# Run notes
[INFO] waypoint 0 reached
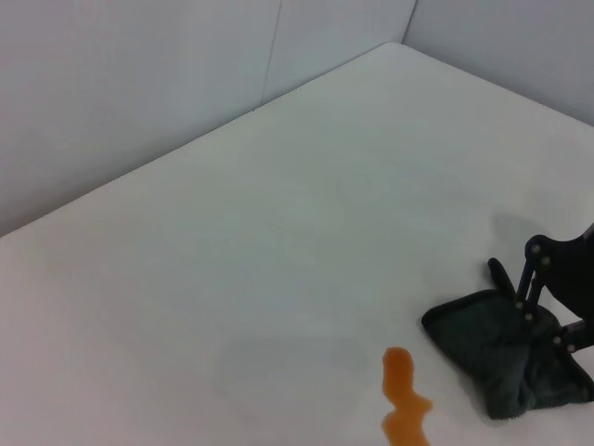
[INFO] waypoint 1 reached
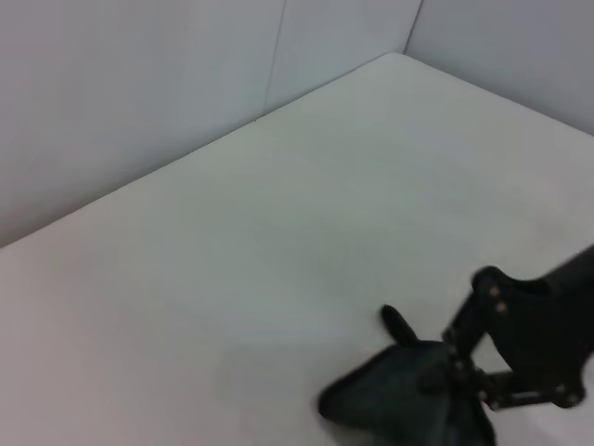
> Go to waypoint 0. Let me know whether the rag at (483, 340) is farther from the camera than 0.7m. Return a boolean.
False
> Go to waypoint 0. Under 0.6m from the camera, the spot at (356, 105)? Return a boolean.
False
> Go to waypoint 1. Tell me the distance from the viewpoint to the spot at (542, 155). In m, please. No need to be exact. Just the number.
0.73
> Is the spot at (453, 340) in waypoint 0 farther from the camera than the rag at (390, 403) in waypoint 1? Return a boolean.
True
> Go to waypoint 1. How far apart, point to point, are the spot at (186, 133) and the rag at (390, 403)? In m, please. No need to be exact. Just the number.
0.33
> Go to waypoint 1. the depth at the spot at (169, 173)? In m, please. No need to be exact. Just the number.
0.53
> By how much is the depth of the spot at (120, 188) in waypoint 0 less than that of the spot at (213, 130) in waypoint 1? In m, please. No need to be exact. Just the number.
0.10
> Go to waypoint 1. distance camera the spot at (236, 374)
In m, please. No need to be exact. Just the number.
0.38
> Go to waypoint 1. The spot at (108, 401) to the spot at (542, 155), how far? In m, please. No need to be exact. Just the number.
0.61
